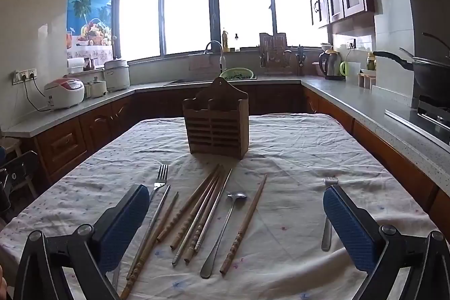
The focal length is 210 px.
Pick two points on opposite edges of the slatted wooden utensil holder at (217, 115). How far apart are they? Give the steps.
True size ≈ 18.9 cm
Edges: (215, 79), (216, 154)
Size in the image = sqrt((216 - 215)^2 + (154 - 79)^2) = 75 px
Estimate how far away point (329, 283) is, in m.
0.164
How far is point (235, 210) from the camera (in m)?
0.314
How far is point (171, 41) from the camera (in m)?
2.294
